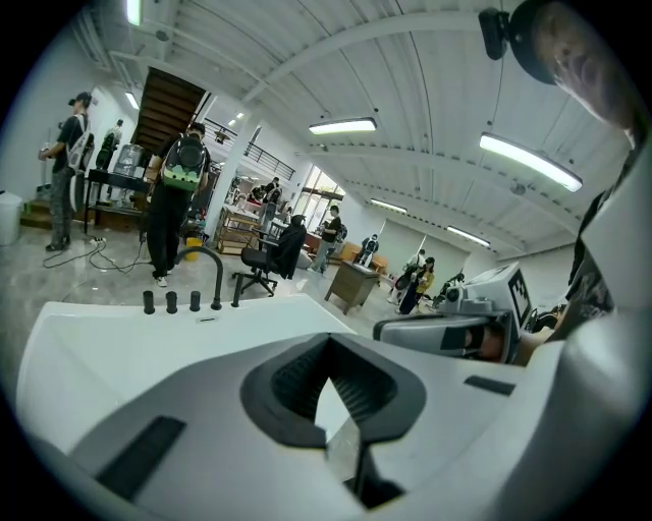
**Could you check which is nearer to the camera, the spot at pixel (453, 164) or the spot at pixel (247, 220)?**
the spot at pixel (453, 164)

**Please determine how far apart the spot at pixel (442, 196) and the spot at pixel (232, 159) are. Answer in feet.**
about 10.6 ft

**Which of the two, the spot at pixel (442, 196) or the spot at pixel (287, 268), is further from the camera?**
the spot at pixel (442, 196)

**Guess how far the spot at pixel (297, 220) is from the lens. Answer in feet.**
about 4.8 ft

**I'm trying to figure out how much farther back the spot at pixel (232, 159) is than the spot at pixel (408, 133). Any idea in feet?**
about 1.7 ft

